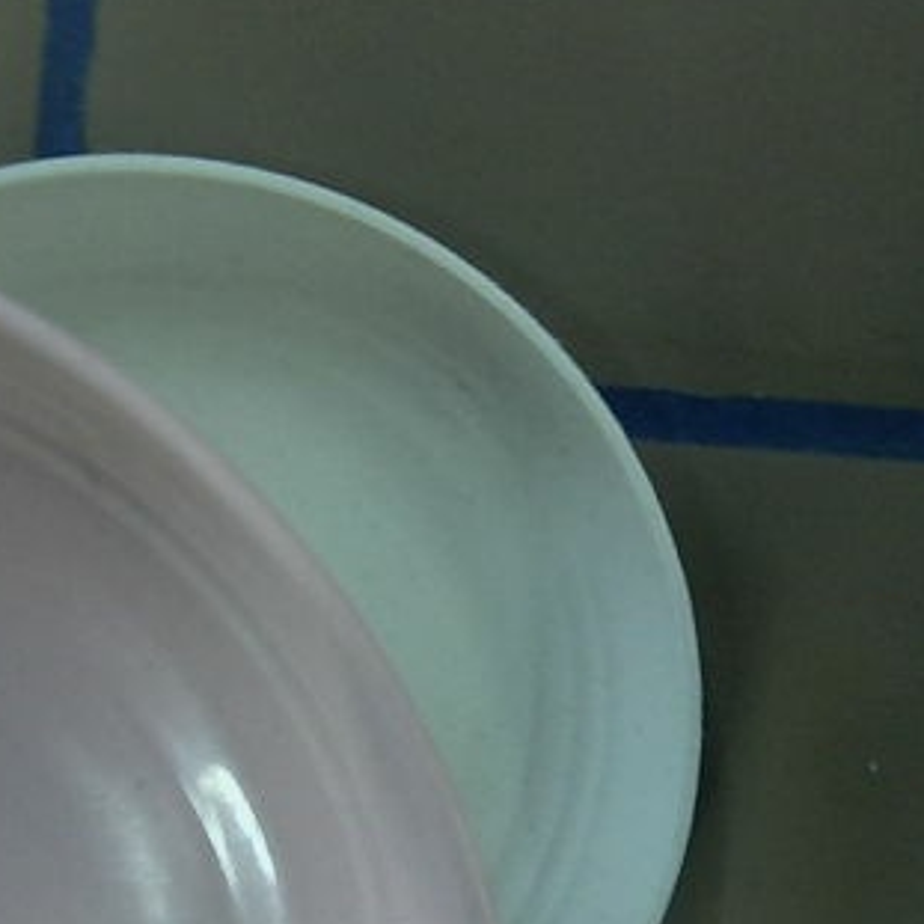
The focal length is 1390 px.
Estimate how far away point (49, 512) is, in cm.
18.6
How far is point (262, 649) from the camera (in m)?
0.186
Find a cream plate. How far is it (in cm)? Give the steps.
Pixel: (429, 438)
Endpoints: (99, 159), (685, 842)
Span in the image = √((685 - 99)² + (842 - 159)²) = 900 px
Physical span ≈ 15.4 cm
Depth = focal length × physical span / span in the image = 1390 × 15.4 / 900 = 23.8 cm
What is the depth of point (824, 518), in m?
0.264
